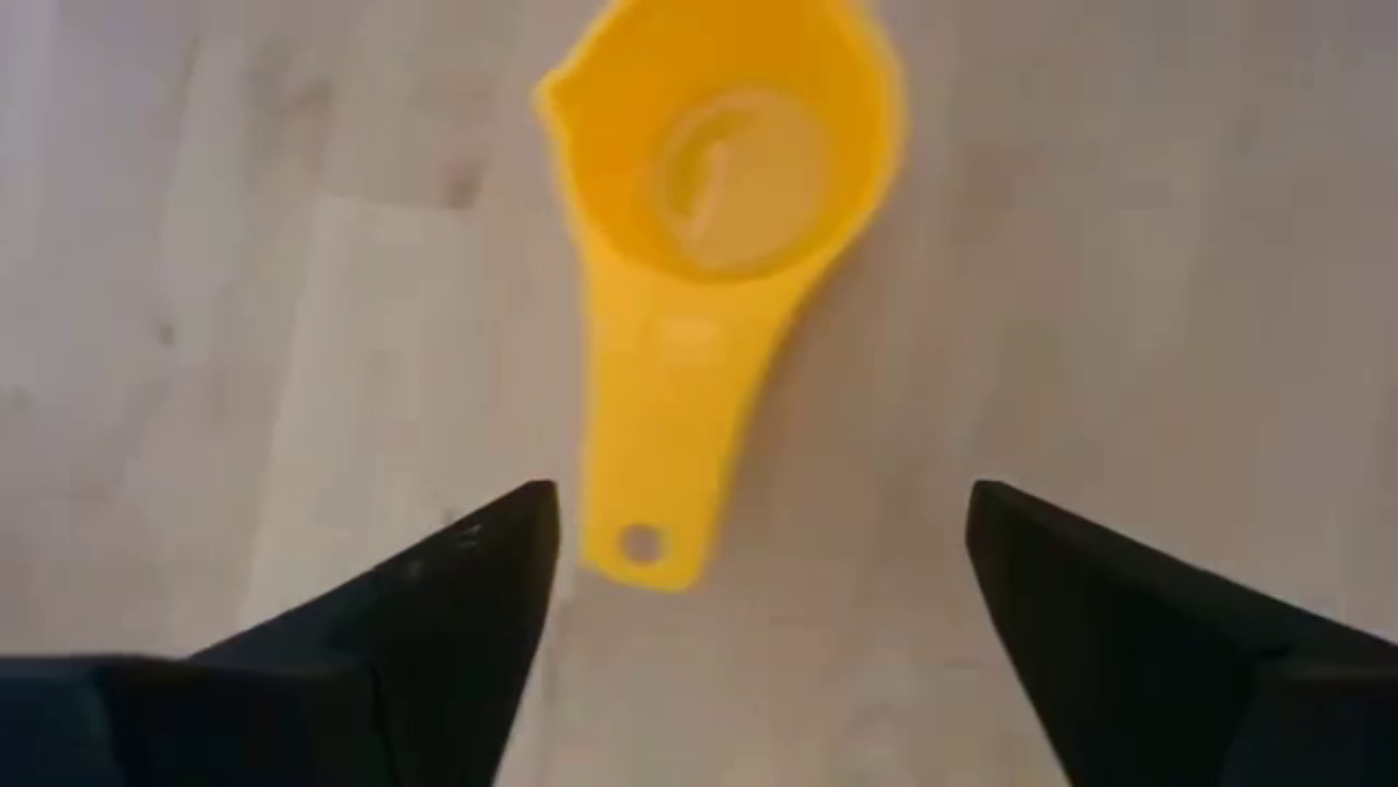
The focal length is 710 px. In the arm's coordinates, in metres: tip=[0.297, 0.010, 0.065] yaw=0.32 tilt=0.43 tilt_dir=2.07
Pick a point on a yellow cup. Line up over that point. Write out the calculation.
Yellow cup: at (721, 101)
Where the gripper would land: (769, 497)
Gap right in the picture ≈ -0.011 m
Gap up in the picture ≈ 0.098 m
Picture right, in the arm's axes = (cos(yaw), sin(yaw)) = (cos(0.32), sin(0.32)) = (0.949, 0.315)
Picture up, in the arm's axes = (-sin(yaw), cos(yaw)) = (-0.315, 0.949)
Move = gap right × picture right + gap up × picture up = -0.011 × (0.949, 0.315) + 0.098 × (-0.315, 0.949) = (-0.041, 0.090) m
New position = tip + move = (0.297, 0.010) + (-0.041, 0.090) = (0.256, 0.100) m
Distance to move = √((-0.041)² + 0.090²) = 0.099 m
Lined up before the move (within 0.02 m)? 0.099 ≥ 0.02, so no
